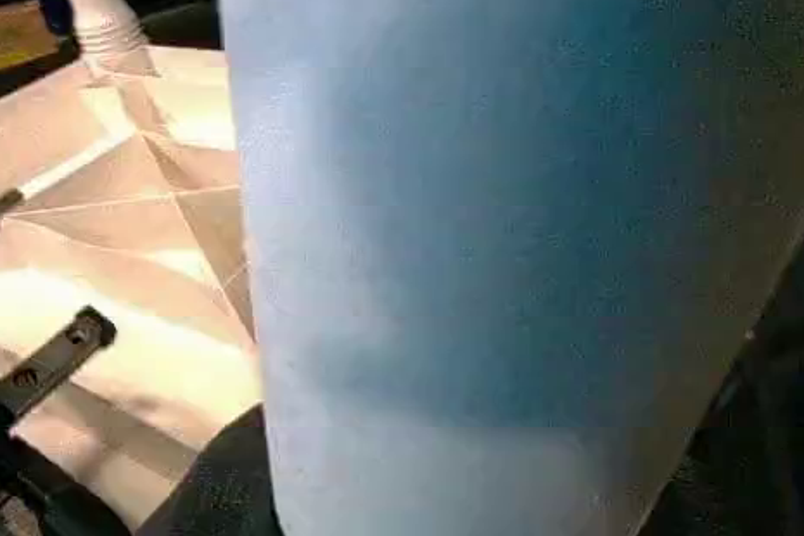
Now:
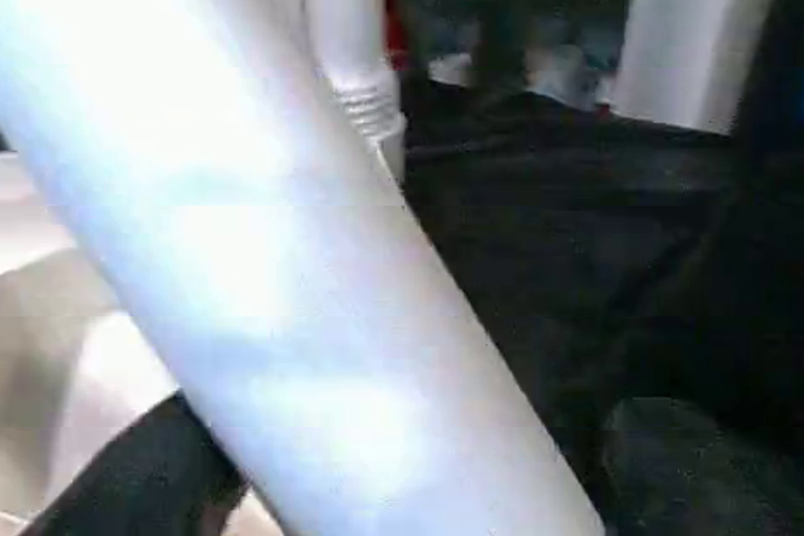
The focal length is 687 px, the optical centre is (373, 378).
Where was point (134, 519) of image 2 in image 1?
on the gripper
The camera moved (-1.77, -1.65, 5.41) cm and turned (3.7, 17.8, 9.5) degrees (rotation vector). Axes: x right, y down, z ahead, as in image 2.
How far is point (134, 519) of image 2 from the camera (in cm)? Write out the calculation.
Same point in image 1: it moves with the camera, so can't triangulate
Depth by eye ≈ 7.6 cm
